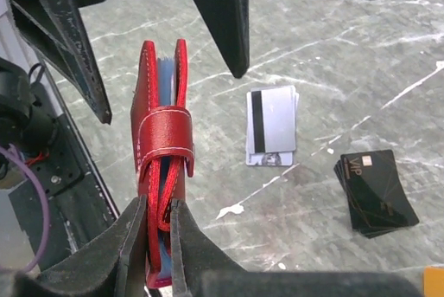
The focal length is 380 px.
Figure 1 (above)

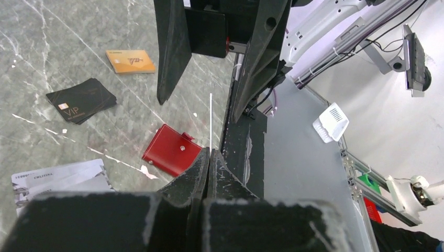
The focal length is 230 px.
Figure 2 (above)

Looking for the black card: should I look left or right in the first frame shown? Right
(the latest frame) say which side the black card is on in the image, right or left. Left
